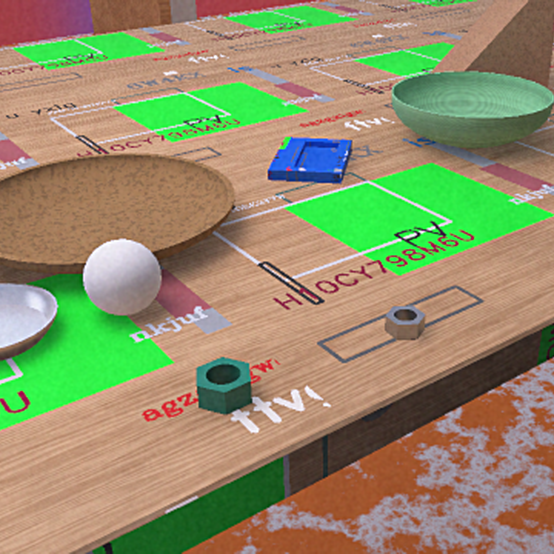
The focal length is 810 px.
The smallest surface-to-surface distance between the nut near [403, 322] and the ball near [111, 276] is 12.8 cm.
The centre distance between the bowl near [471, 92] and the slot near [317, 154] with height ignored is 15.0 cm.
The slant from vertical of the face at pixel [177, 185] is 64°.
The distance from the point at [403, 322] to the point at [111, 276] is 16.0 cm.
